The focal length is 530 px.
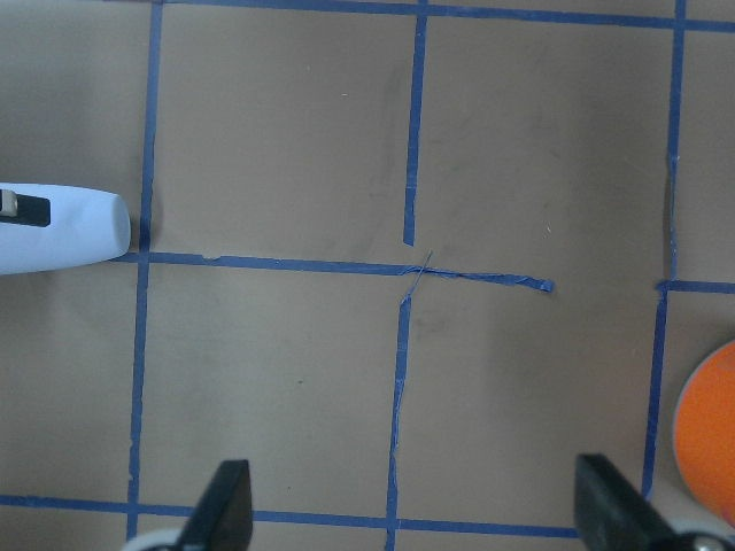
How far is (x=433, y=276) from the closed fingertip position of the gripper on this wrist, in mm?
346

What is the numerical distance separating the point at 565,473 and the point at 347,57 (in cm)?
44.0

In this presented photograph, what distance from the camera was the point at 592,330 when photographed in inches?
19.64

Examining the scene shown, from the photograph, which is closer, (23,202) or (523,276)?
(23,202)

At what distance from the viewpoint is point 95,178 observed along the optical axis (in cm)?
49.7

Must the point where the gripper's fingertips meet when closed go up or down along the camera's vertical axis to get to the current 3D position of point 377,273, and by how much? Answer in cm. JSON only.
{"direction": "up", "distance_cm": 6.1}

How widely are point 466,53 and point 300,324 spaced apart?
0.294 m

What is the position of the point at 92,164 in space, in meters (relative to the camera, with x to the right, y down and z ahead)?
(-0.258, -0.105, 0.497)

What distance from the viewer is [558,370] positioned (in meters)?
0.501

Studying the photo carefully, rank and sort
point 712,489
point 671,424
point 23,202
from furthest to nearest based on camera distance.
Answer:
point 671,424
point 712,489
point 23,202

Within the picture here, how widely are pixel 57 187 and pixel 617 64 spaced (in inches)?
19.96

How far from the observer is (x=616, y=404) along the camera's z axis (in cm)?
50.1

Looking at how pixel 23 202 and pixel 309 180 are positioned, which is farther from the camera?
pixel 309 180

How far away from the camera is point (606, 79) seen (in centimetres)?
49.0

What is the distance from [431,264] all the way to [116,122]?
0.321m

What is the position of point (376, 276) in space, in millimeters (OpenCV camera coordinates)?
(7, -1, 498)

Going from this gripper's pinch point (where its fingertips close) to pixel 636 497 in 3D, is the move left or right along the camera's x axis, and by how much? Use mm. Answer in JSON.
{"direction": "right", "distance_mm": 48}

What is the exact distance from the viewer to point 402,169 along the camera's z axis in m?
0.495

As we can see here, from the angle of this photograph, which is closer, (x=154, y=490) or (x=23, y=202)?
(x=23, y=202)

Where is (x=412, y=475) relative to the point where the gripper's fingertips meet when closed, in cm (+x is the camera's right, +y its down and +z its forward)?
(2.9, 13.0, 34.4)

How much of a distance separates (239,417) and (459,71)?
382 millimetres

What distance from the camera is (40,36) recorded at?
49.2cm

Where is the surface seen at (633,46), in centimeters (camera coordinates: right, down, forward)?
(24.3, -21.3, 48.9)

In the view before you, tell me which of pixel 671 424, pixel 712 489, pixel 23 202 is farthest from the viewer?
pixel 671 424

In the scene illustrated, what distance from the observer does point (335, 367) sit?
0.502 m

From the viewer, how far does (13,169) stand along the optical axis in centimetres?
49.7

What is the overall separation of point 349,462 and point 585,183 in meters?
0.342
